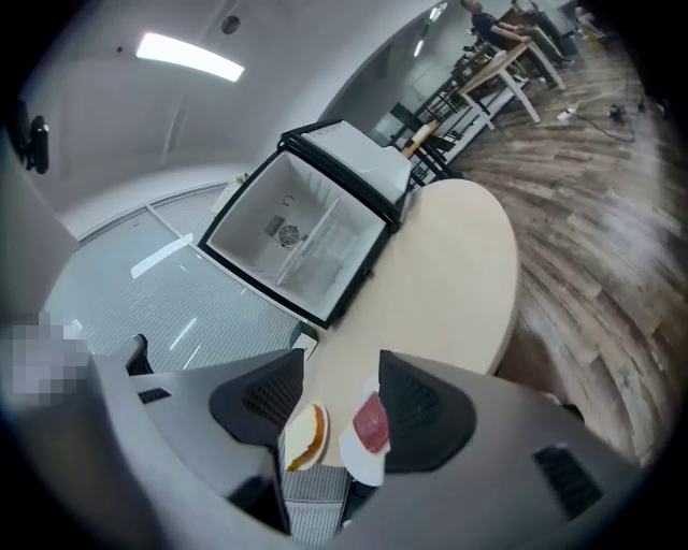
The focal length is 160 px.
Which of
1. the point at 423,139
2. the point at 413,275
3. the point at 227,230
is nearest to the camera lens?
the point at 413,275

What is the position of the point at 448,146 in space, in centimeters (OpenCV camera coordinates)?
(181.7, -221.7, 205.7)

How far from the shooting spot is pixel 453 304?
0.687 ft

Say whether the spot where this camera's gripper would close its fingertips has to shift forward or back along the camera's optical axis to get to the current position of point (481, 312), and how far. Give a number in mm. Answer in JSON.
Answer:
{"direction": "forward", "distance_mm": 57}

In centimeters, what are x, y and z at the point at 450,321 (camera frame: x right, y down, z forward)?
(15.0, 6.4, 19.7)

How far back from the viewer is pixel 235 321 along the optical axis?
880mm

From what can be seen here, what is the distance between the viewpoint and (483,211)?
0.782ft

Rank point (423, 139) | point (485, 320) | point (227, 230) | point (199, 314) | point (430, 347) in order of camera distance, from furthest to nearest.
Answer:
1. point (423, 139)
2. point (199, 314)
3. point (227, 230)
4. point (430, 347)
5. point (485, 320)

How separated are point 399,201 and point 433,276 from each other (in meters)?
0.347

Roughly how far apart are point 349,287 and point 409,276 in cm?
19.9

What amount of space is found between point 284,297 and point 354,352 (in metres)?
0.244

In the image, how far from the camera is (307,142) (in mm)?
407

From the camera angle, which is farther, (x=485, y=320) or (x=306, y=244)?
(x=306, y=244)

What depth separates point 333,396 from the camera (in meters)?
0.307

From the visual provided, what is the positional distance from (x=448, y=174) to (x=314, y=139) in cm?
241.3

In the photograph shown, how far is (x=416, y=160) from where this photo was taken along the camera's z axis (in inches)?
90.50

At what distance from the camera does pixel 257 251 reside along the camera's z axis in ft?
2.005

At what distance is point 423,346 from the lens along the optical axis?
21.3 centimetres

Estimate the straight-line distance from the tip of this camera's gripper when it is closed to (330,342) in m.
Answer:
0.410

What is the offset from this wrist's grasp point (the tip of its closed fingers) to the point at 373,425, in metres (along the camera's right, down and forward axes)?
(0.046, 0.139, 0.055)

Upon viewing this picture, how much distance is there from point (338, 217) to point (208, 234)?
1.572 ft

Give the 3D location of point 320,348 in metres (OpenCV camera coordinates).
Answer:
(-0.074, 0.246, 0.517)

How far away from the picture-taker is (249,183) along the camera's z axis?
0.408 metres

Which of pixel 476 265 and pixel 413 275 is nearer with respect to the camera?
pixel 476 265

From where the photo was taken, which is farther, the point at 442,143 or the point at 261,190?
the point at 442,143

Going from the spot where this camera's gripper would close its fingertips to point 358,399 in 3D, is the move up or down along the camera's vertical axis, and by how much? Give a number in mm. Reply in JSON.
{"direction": "down", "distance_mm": 167}

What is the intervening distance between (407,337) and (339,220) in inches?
22.21
